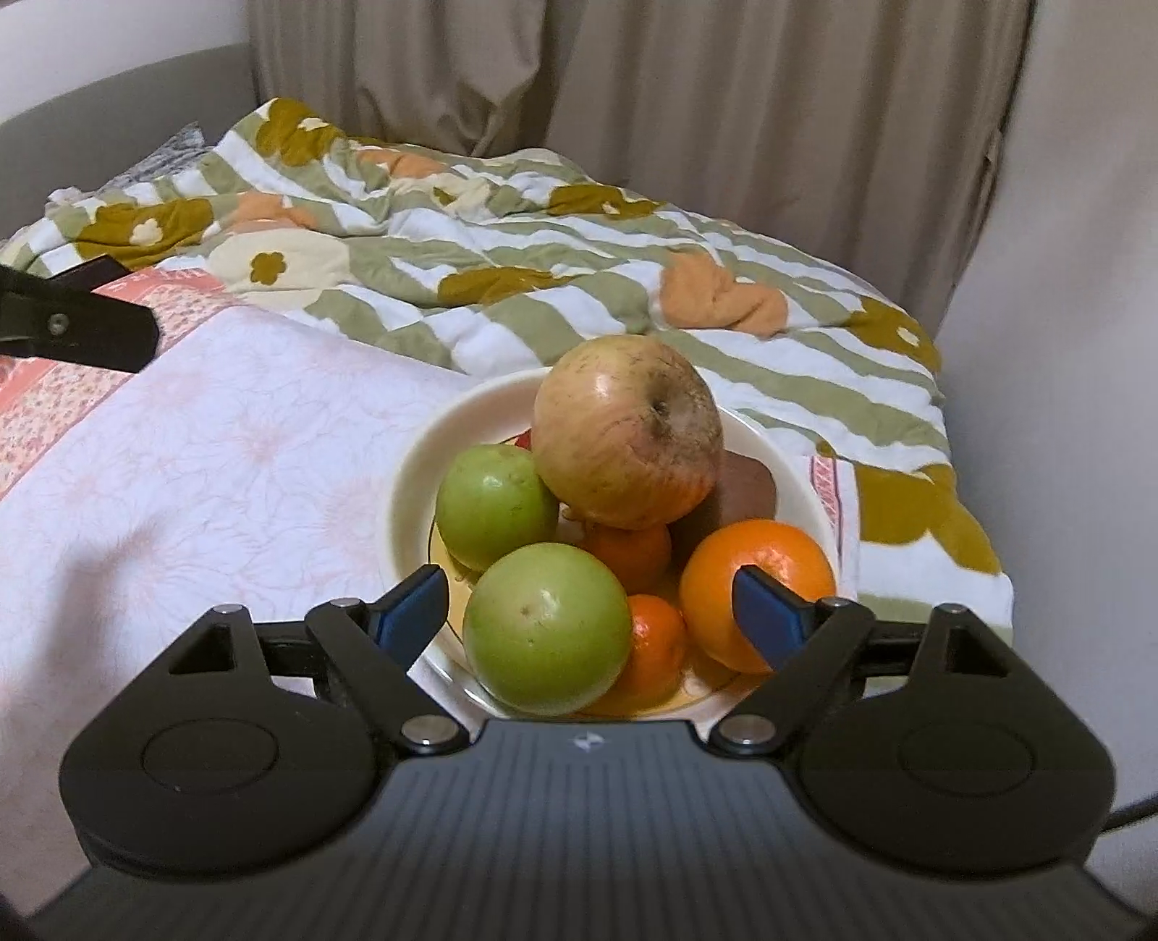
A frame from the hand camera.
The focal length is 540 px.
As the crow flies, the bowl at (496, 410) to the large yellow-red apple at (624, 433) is 0.112 m.
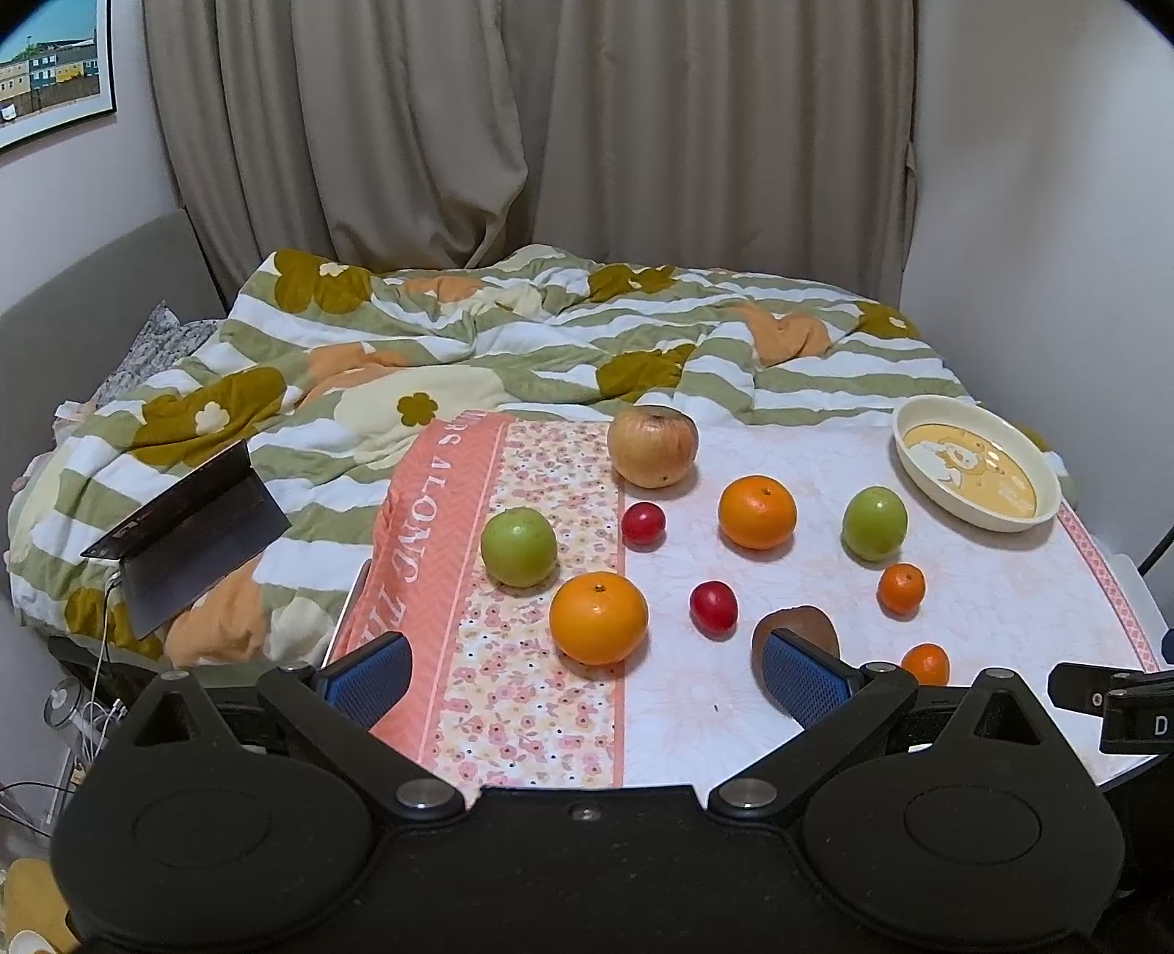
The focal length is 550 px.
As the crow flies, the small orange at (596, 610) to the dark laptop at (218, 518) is 0.703 m.
